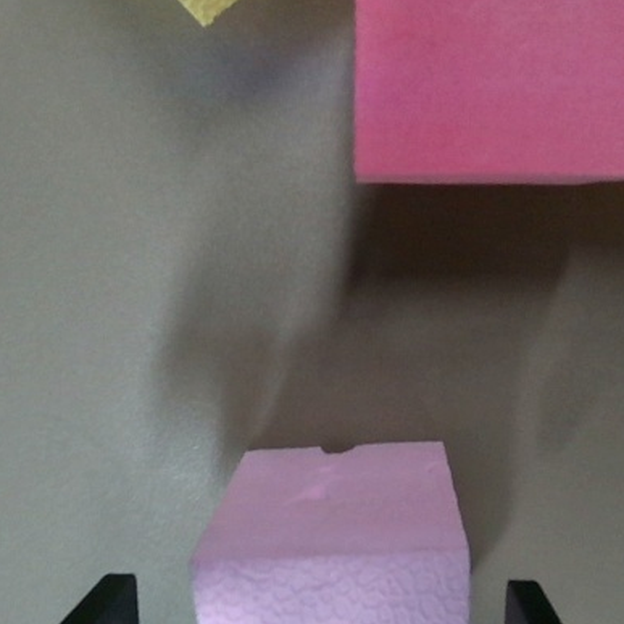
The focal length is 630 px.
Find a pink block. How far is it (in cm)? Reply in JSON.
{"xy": [332, 569], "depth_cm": 13.1}
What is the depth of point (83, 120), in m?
0.17
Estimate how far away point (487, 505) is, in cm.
19.6
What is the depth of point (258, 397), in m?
0.19
